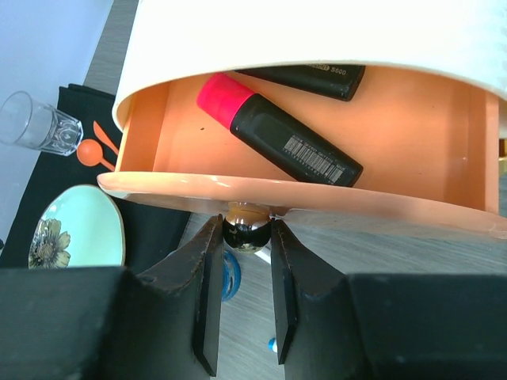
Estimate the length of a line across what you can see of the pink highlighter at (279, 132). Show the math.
Real span ≈ 2.5 cm
Edge pixels: (264, 156), (291, 116)
Span in the image = √((291 - 264)² + (156 - 116)²) = 48 px
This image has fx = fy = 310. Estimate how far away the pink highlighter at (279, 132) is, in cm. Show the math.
Depth = focal length · real span / span in the image = 310 · 2.5 / 48 = 16.1 cm
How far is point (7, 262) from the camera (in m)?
0.522
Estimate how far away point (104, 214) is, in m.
0.440
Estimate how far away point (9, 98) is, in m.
0.465
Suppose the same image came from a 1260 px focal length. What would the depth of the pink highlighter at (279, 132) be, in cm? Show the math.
Depth = focal length · real span / span in the image = 1260 · 2.5 / 48 = 65.6 cm
